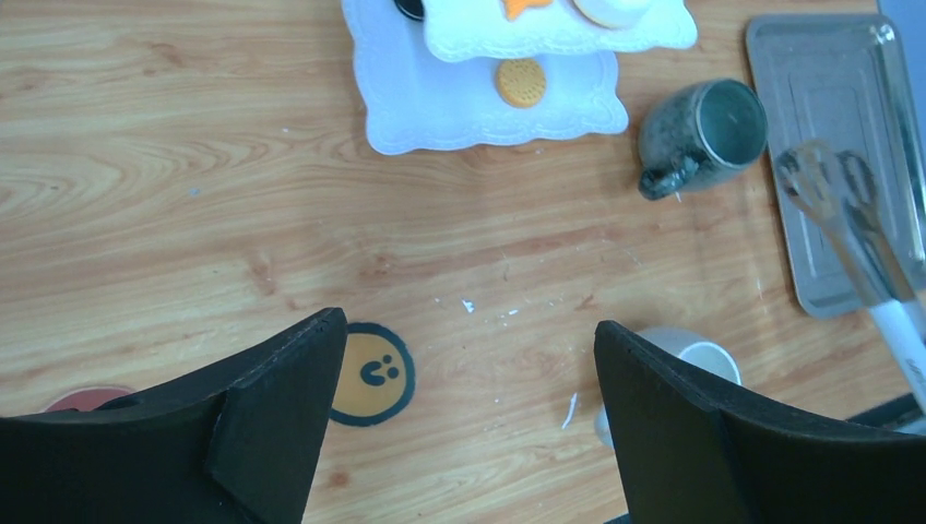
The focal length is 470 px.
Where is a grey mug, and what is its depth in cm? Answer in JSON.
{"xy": [705, 128], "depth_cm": 40.3}
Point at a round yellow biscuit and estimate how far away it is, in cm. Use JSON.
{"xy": [519, 75], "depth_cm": 42.5}
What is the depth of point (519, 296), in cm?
42.6
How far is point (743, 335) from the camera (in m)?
0.500
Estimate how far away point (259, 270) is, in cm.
36.3
